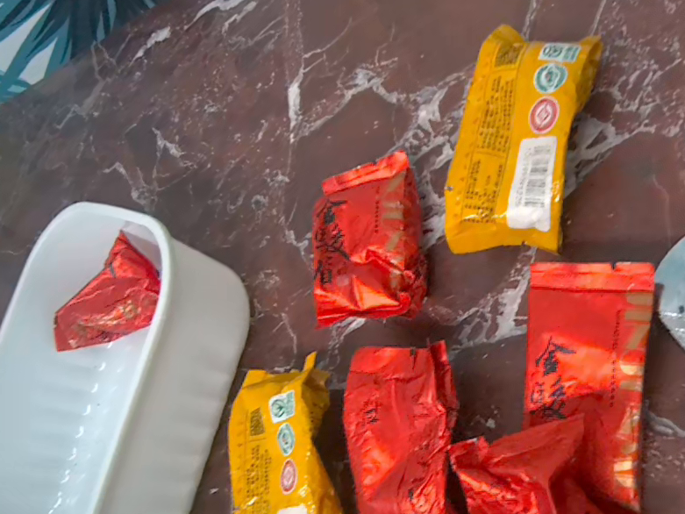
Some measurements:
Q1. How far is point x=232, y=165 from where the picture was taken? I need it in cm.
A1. 47.1

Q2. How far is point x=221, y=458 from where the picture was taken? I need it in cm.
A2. 38.4

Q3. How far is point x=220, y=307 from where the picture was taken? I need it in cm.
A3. 38.2

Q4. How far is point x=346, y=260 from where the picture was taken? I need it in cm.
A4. 31.2

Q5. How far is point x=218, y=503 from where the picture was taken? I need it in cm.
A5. 37.4

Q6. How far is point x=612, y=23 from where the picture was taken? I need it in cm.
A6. 28.7

